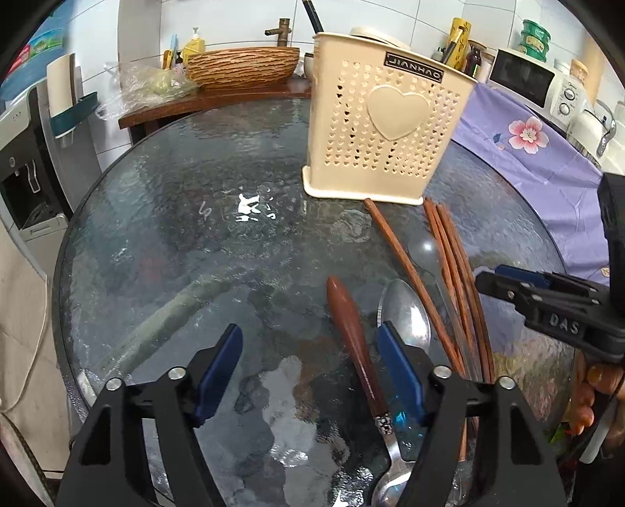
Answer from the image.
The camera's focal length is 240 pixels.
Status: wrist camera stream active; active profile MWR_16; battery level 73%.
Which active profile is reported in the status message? The active profile is MWR_16.
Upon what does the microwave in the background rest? A purple floral cloth
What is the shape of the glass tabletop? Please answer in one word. Round
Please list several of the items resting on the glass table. Utensil holder, spoons and chopsticks
Say which is more distant from the camera: the spot at <290, 393> or the cream perforated utensil holder at pixel <383, 117>. the cream perforated utensil holder at pixel <383, 117>
